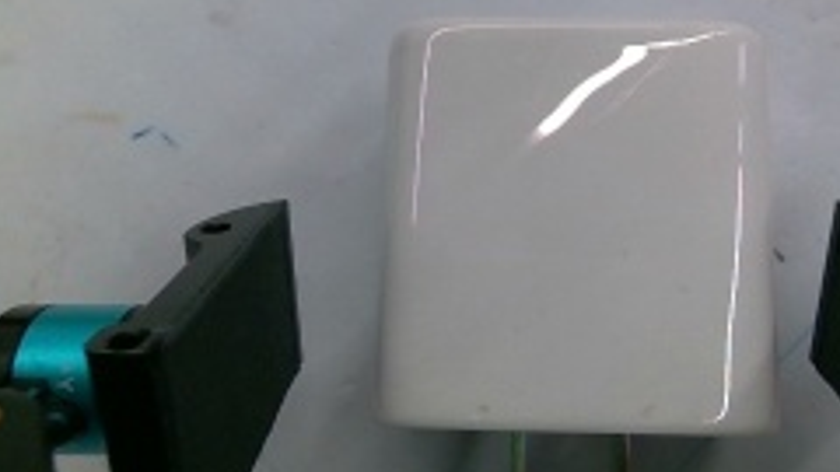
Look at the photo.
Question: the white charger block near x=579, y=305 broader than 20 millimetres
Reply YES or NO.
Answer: YES.

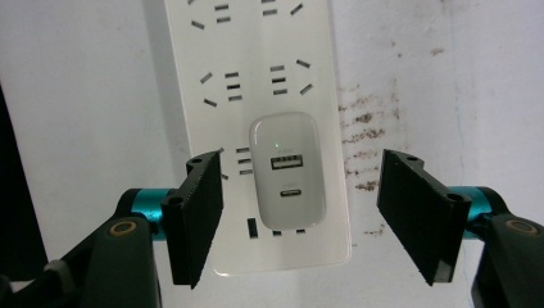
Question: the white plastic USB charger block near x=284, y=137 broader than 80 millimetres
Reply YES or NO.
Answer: NO.

